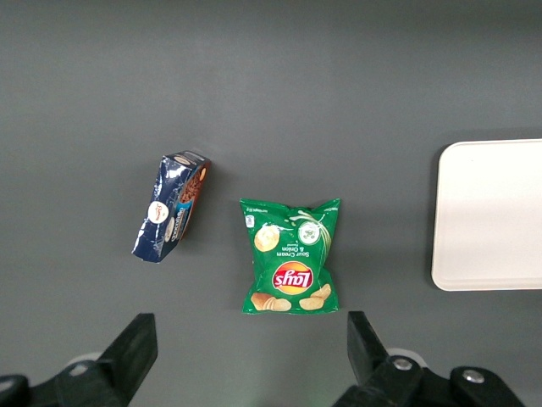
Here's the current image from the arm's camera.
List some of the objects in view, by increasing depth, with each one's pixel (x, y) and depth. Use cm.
1. dark blue snack box: [180, 177]; 45.1 cm
2. green chip bag: [290, 246]; 51.5 cm
3. white plastic tray: [488, 231]; 56.6 cm

